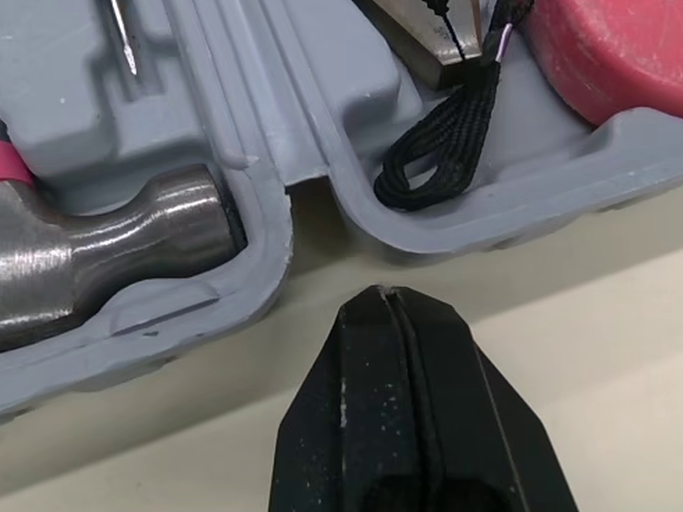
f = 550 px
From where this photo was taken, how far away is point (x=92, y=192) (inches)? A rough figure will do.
I'd estimate 4 inches.
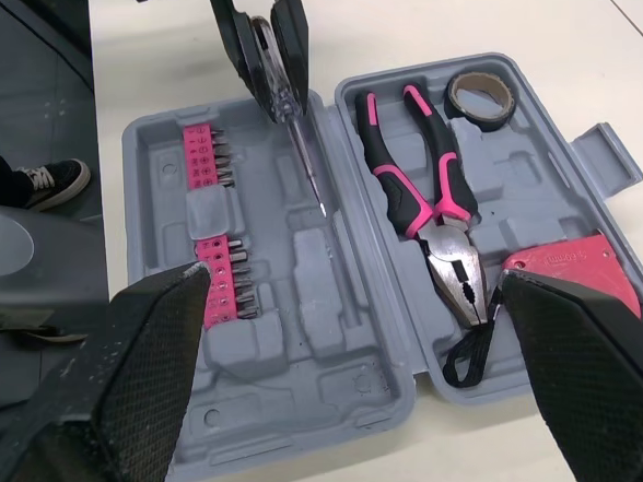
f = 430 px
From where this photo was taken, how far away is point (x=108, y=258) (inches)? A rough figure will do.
I'd estimate 9 inches.
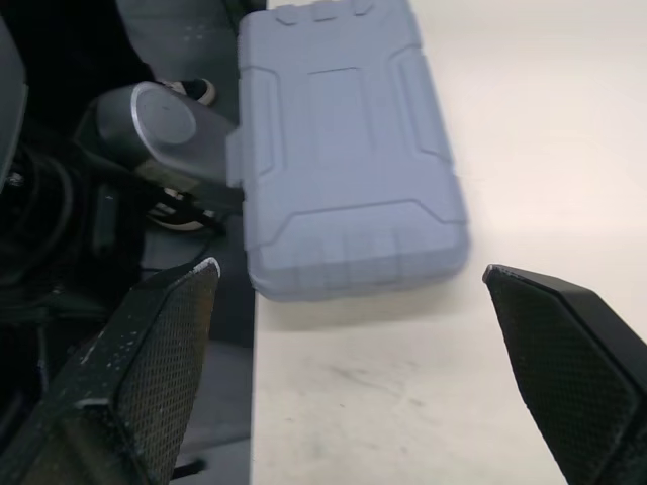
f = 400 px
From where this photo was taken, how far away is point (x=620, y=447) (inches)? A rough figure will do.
I'd estimate 2 inches.
